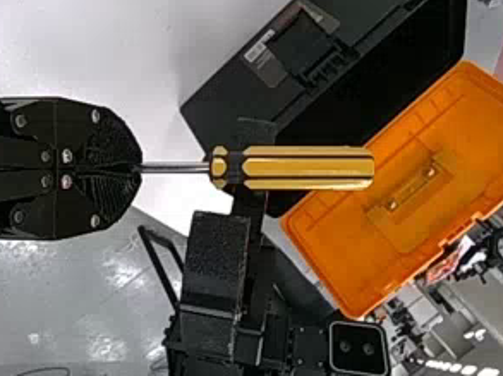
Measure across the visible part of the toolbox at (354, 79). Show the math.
Real size ≈ 21.2 cm
Edge pixels: (287, 7), (391, 119)
Size in the image = √((391 − 287)² + (119 − 7)²) = 153 px
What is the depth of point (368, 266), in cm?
51.9
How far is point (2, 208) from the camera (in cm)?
12.1
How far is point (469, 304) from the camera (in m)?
6.347
